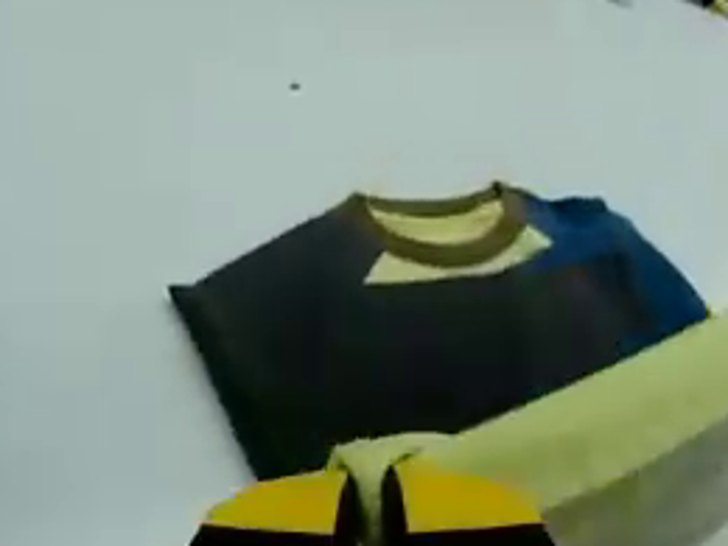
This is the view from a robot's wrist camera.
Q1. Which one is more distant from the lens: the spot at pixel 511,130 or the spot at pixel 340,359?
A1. the spot at pixel 511,130

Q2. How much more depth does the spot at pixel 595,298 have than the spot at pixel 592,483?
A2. ~24.4 centimetres

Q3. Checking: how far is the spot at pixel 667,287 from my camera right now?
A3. ~40.4 centimetres

